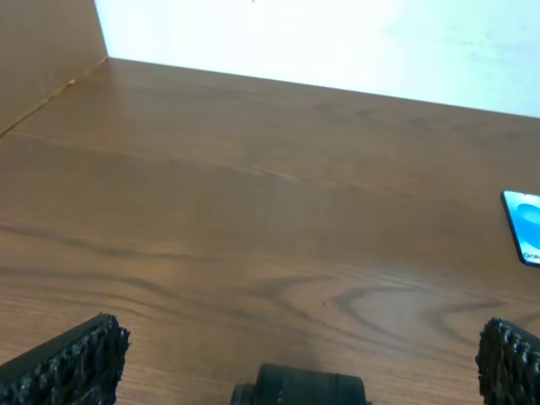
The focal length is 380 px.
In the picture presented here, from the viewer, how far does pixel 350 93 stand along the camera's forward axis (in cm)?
85.1

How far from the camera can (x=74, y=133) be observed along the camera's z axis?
2.307ft

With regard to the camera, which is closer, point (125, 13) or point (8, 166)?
point (8, 166)

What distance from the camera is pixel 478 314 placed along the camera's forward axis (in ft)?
1.451

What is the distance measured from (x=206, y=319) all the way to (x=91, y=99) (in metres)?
0.564

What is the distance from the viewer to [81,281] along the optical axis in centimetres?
47.7

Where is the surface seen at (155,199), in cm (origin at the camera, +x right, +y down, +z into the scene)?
(-16.7, -0.4, 58.2)

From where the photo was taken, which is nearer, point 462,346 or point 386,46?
point 462,346

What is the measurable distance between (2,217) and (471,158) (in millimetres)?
755

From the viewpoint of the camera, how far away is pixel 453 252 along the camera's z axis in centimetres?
51.4

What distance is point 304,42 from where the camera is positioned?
812mm

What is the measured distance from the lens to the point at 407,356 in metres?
0.407

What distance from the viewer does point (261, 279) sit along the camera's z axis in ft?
1.575

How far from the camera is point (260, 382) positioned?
0.230 m

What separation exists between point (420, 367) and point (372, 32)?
25.41 inches

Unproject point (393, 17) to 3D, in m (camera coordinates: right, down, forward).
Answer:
(0.246, -0.369, 0.738)

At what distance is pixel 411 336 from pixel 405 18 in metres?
0.613

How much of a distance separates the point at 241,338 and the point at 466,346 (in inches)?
9.98

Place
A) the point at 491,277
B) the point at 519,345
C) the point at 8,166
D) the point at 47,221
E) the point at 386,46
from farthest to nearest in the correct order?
1. the point at 386,46
2. the point at 8,166
3. the point at 47,221
4. the point at 491,277
5. the point at 519,345

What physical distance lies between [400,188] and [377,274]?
0.614ft

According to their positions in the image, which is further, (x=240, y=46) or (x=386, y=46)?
(x=240, y=46)

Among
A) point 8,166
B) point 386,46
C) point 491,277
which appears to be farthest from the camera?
point 386,46

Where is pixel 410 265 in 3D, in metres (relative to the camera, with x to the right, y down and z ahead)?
(0.188, 0.085, 0.498)
